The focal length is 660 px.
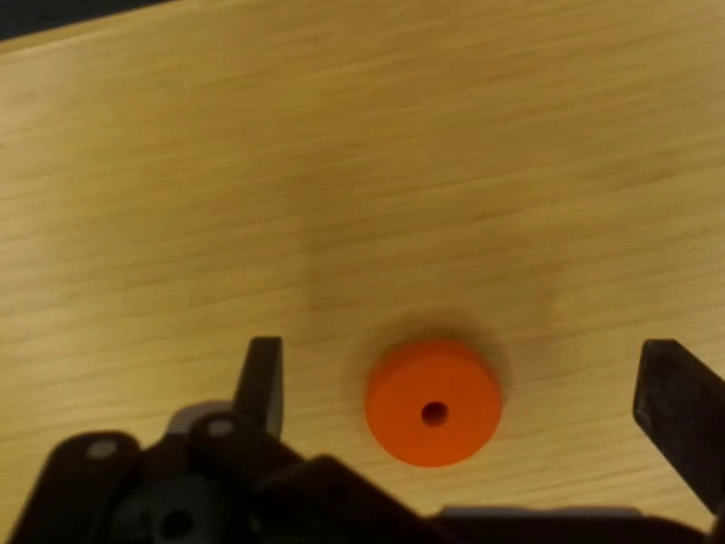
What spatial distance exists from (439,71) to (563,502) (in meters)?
0.137

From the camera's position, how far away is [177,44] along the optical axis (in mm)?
157

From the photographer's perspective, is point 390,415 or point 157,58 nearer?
point 157,58

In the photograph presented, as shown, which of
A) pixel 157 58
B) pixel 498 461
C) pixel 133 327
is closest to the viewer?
pixel 157 58

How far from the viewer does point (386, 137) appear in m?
0.167

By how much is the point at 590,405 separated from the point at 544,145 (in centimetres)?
7.9

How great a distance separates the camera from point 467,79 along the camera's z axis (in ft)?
0.535

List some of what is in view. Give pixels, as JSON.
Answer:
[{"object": "orange ring", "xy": [434, 406]}]

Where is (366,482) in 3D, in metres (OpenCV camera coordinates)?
(0.000, 0.030, 0.094)

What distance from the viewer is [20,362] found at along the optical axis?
0.183 metres

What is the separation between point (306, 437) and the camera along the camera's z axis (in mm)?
197

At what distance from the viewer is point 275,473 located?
0.313 feet

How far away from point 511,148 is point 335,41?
0.169 ft

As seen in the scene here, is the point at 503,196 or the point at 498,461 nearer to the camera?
the point at 503,196

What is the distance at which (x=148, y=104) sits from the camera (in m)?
0.161

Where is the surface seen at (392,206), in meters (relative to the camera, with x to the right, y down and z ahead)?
(0.008, -0.017, 0.173)

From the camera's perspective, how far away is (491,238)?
0.177 m

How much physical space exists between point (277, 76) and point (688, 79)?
0.100m
